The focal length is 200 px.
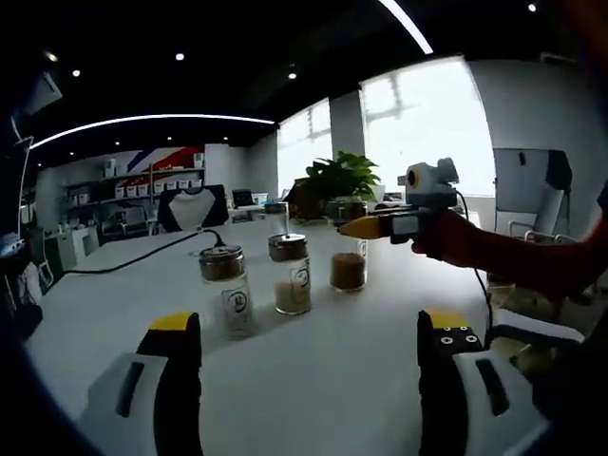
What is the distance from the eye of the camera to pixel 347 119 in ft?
8.791

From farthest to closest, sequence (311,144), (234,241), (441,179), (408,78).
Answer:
1. (311,144)
2. (408,78)
3. (234,241)
4. (441,179)

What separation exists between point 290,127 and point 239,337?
429.7 cm

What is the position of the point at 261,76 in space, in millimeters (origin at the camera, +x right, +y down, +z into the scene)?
(-761, -2342, 2388)

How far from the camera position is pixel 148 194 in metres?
3.405

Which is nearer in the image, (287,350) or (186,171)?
(287,350)

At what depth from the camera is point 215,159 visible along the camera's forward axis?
460.6 centimetres

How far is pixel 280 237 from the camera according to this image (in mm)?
219

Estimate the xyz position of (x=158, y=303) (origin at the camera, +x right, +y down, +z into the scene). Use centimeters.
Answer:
(-21.9, 11.0, 21.0)

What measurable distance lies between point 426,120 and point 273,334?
8.472 ft

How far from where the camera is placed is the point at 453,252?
21.1 centimetres

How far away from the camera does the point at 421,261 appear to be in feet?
1.172

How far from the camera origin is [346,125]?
106.89 inches

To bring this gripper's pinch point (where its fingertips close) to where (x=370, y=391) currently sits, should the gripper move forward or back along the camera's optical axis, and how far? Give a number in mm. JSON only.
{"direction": "back", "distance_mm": 25}

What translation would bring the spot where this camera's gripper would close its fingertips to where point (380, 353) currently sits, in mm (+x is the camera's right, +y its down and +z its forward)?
(62, 58, 15)

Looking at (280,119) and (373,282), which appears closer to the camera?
(373,282)

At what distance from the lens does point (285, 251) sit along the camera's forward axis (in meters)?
0.204

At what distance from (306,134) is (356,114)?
122.0 centimetres

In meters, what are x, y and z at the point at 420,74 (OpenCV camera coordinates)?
(1.392, -1.938, 1.686)

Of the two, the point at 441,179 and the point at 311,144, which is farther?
the point at 311,144

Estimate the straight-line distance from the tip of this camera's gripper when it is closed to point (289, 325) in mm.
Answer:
89

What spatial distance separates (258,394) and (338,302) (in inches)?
6.19

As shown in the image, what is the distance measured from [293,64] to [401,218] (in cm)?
296.1

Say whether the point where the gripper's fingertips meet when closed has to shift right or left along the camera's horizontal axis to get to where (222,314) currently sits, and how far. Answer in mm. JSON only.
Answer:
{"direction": "left", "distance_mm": 79}

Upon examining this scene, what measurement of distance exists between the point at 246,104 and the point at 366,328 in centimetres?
417.4

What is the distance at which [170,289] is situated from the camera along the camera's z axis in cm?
26.0

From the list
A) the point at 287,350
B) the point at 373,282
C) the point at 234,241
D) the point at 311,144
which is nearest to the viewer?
the point at 287,350
